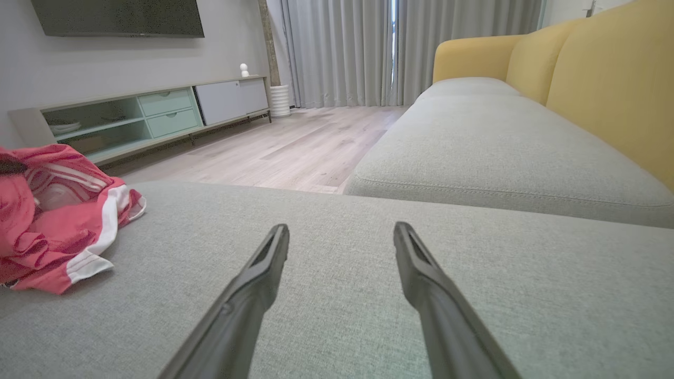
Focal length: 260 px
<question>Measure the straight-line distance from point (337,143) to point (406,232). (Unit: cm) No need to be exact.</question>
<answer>196</answer>
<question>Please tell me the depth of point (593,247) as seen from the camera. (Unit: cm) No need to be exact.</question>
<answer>22</answer>
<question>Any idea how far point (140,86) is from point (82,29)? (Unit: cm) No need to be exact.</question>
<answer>49</answer>
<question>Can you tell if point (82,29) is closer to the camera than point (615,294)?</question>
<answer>No</answer>
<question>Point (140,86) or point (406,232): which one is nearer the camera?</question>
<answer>point (406,232)</answer>
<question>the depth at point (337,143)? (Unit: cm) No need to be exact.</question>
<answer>198</answer>
